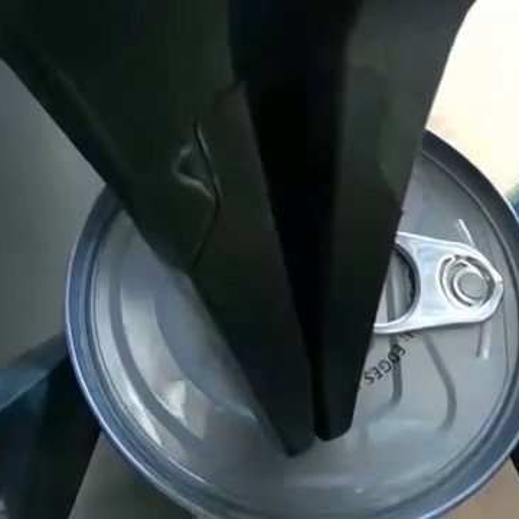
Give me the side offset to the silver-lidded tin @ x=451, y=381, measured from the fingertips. Right 2.3 centimetres.
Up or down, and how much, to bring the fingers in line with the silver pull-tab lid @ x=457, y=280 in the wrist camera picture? Up 2.2 centimetres.
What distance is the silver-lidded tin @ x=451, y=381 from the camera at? 8.2 centimetres.
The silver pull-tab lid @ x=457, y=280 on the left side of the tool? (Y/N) N.
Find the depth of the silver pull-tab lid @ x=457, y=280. 8.6 centimetres.
